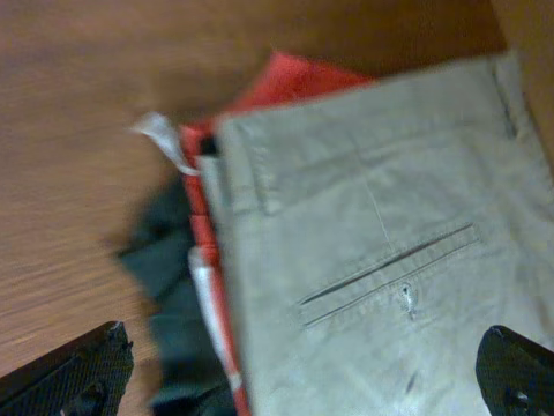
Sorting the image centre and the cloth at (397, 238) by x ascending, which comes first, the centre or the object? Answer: the centre
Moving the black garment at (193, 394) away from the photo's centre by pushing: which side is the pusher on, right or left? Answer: right
